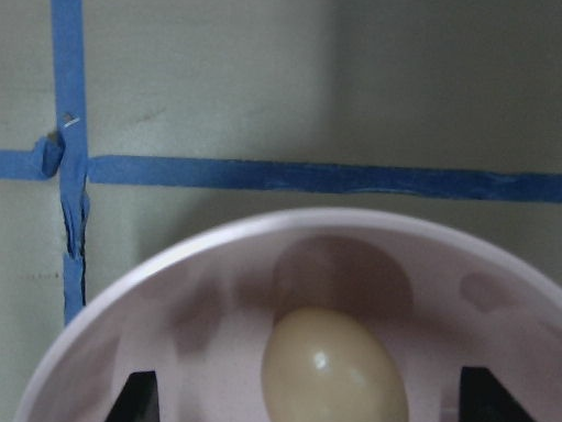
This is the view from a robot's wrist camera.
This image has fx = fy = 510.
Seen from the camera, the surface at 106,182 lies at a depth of 6.6 inches.
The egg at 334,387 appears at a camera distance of 5.9 inches.
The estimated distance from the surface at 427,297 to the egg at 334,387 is 1.8 inches.
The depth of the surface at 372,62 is 6.5 inches.
